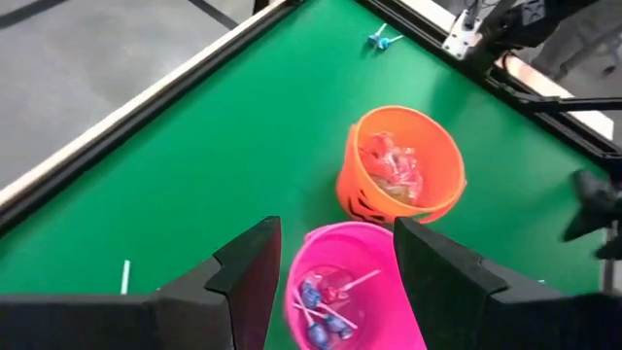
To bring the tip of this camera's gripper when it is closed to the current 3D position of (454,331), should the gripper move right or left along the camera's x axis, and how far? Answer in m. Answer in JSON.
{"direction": "right", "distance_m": 0.022}

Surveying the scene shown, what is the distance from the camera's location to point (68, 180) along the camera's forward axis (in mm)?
376

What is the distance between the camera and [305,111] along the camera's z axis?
0.521m

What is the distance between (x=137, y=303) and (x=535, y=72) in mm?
921

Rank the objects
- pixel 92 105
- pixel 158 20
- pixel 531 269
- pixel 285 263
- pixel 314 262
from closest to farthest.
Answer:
pixel 314 262 → pixel 285 263 → pixel 531 269 → pixel 92 105 → pixel 158 20

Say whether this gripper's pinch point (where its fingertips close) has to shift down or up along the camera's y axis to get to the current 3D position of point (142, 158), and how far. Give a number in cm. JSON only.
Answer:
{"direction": "up", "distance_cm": 4.4}

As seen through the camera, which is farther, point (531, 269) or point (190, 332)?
point (531, 269)

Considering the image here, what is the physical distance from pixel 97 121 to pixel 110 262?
123.9 centimetres

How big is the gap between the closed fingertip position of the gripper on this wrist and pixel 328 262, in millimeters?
287

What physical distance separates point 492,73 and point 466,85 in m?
0.072

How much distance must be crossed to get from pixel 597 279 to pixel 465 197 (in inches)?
10.32

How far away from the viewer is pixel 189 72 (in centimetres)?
47.9

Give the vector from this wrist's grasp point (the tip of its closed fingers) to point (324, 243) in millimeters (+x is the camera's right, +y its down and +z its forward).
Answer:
(2, 51, 226)

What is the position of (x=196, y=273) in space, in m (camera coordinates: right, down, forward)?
(-0.024, 0.020, 0.065)

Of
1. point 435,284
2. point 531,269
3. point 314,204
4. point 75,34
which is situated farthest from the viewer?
point 75,34

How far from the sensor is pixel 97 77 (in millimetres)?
1422

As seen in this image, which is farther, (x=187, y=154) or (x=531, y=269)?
(x=531, y=269)

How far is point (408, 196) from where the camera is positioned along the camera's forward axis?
40.0cm

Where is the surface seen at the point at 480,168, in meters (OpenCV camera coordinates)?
(0.304, -0.017, 0.569)

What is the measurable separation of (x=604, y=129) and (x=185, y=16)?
1.878m

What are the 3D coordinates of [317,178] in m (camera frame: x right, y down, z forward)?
(0.007, 0.001, 0.472)

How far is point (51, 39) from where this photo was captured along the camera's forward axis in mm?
1449

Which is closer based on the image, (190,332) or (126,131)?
(190,332)

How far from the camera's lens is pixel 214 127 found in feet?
1.523

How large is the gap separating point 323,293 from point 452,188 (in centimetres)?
20.9

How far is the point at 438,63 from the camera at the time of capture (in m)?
0.671

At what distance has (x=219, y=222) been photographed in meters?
0.407
